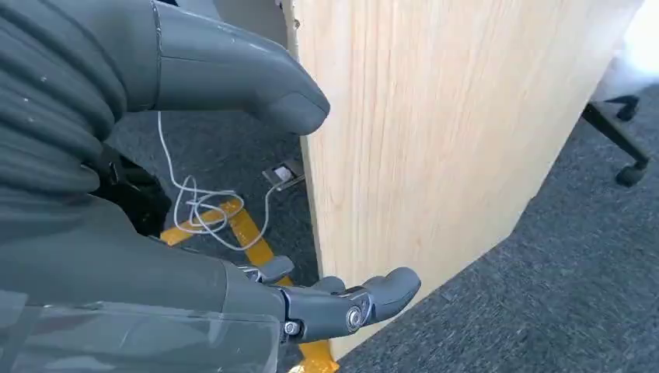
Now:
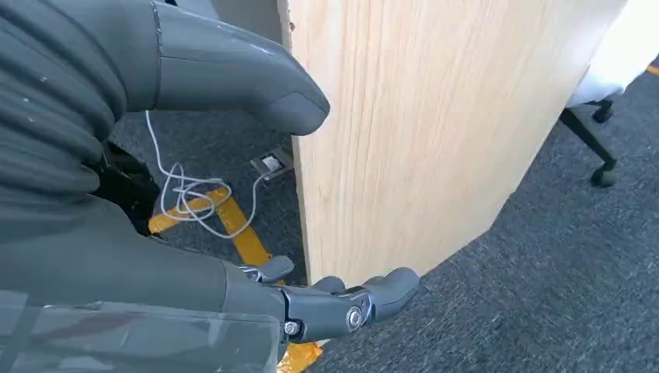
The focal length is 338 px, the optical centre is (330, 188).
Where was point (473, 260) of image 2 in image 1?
[494, 268]
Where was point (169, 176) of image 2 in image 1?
[181, 189]
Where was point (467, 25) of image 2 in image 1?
[481, 19]
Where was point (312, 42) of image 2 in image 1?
[319, 39]
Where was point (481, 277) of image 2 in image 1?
[503, 286]
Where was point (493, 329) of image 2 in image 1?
[519, 341]
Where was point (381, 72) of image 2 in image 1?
[392, 71]
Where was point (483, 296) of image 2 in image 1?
[507, 306]
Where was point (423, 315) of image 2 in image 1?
[444, 326]
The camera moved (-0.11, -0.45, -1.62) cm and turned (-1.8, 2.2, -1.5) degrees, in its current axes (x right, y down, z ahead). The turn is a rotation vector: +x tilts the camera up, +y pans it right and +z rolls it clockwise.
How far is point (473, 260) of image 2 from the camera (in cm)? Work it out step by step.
In image 1: (494, 268)
Lens distortion: small
Without the rotation = (494, 268) rotated by (1.8, -2.2, 1.5) degrees = (475, 260)
Disparity in x = 475 - 473 = 2 px, too small to triangulate
Depth ≈ 88.4 cm
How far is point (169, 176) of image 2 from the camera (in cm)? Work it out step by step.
In image 1: (181, 189)
Lens distortion: small
Without the rotation = (181, 189) rotated by (1.8, -2.2, 1.5) degrees = (165, 174)
Disparity in x = 165 - 169 = -4 px, too small to triangulate
Depth ≈ 108.5 cm
